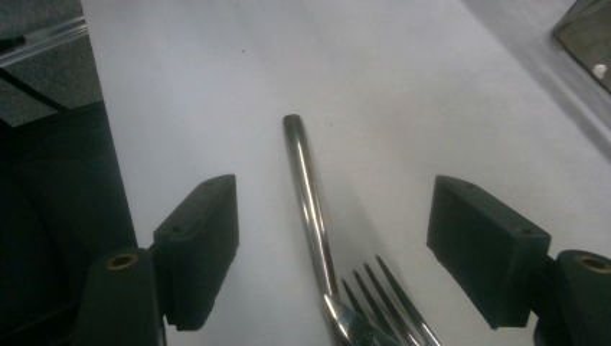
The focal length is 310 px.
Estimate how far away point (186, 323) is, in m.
0.072
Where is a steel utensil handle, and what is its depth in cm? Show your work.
Location: (297, 147)
Endpoints: (291, 116), (330, 295)
Span in the image = sqrt((330 - 291)^2 + (295 - 116)^2) = 183 px
Actual span ≈ 8.9 cm
Distance from the camera = focal length * actual span / span in the image = 310 * 8.9 / 183 = 15.1 cm
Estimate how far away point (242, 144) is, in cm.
16.2
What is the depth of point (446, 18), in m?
0.183
